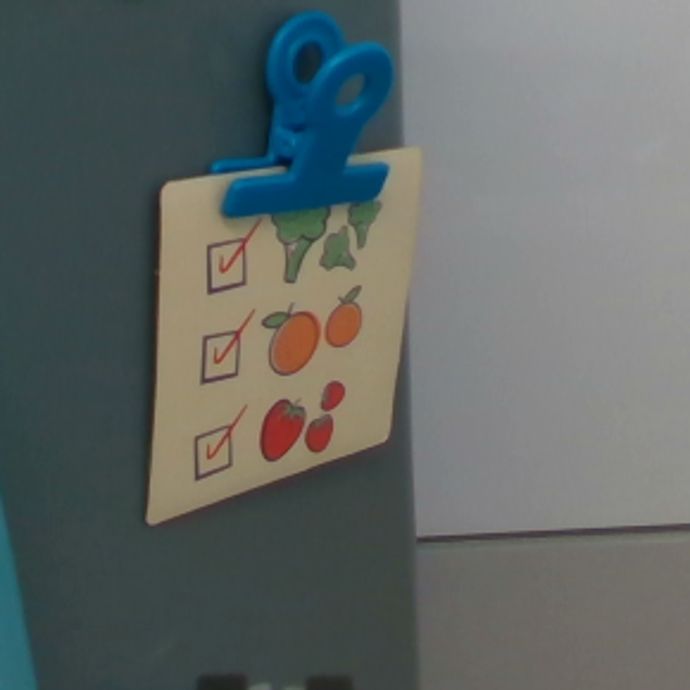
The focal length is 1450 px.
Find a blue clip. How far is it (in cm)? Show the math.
Location: (324, 136)
Edge pixels: (278, 214), (362, 43)
Size in the image = √((362 − 278)² + (214 − 43)²) = 191 px
Real size ≈ 4.1 cm
Depth = focal length × real size / size in the image = 1450 × 4.1 / 191 = 31.1 cm
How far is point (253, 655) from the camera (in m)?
0.344
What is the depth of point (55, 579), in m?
0.292
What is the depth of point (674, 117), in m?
0.558
